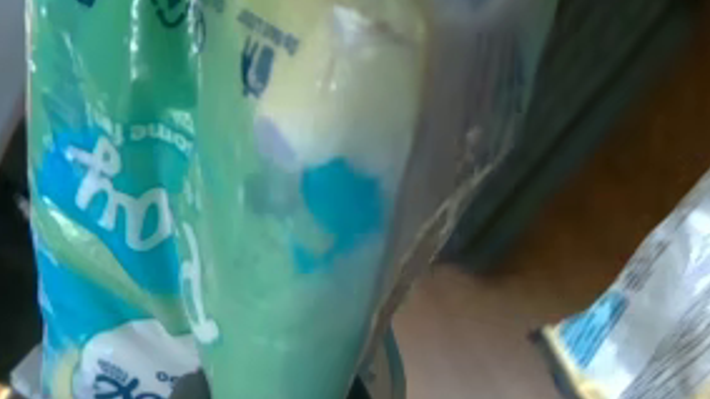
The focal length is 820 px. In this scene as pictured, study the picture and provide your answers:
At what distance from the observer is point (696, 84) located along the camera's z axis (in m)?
0.675

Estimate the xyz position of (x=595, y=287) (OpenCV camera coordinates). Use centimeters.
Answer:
(18.2, 6.6, 65.8)

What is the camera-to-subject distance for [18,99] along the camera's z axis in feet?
1.605

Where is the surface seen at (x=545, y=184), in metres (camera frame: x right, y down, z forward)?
(0.167, -0.015, 0.749)

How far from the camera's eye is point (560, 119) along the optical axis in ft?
2.378

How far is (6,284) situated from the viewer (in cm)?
48.6

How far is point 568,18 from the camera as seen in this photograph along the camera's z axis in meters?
0.673

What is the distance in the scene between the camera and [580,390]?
0.556 m

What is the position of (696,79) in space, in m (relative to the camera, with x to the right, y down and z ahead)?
(0.271, -0.098, 0.678)

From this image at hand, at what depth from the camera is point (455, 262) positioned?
80.4 centimetres

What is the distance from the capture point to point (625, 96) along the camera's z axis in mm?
724

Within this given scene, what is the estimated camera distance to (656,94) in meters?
0.708
